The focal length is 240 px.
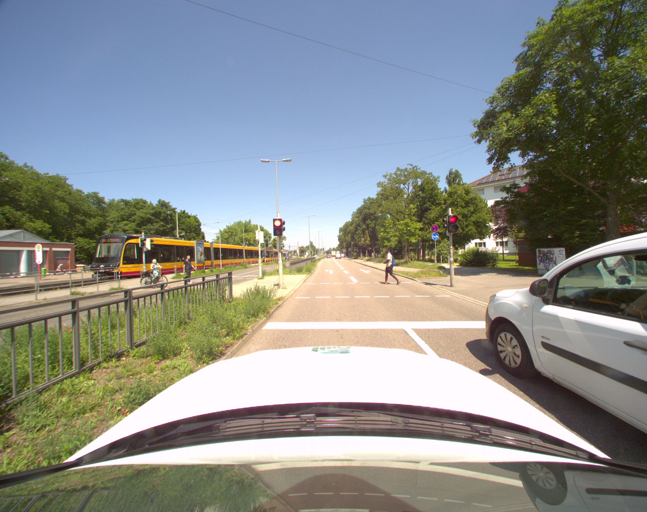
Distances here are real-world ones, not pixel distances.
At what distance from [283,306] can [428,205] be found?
3713 centimetres

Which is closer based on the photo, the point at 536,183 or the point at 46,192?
the point at 536,183

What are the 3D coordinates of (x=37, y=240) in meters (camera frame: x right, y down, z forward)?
(-28.44, -1.33, 23.71)

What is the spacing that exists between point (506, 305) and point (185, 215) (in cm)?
8764

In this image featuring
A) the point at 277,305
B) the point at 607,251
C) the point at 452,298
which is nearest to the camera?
the point at 607,251

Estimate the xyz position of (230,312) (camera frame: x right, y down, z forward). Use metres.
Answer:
(-2.07, 1.21, 5.12)

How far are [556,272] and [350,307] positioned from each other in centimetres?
486

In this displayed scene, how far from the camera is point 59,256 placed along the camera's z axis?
25699mm

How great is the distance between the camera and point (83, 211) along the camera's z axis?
64374 mm

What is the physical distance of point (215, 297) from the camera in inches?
221

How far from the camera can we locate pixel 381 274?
702 inches

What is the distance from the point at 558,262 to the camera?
8.18 feet

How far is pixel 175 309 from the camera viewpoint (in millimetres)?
4868

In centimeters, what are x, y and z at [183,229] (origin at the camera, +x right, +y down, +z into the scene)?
(-4078, -688, 6829)

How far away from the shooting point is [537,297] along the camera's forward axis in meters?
2.66

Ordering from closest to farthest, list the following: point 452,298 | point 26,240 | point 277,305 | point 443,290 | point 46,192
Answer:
point 277,305
point 452,298
point 443,290
point 26,240
point 46,192

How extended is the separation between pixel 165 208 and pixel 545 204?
67.0 meters

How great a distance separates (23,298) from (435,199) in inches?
1690

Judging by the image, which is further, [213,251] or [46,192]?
[46,192]

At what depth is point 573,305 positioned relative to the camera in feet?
7.47

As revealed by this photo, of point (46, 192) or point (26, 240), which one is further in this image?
point (46, 192)

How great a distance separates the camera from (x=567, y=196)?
42.2 feet

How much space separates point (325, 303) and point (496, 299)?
5.09 metres
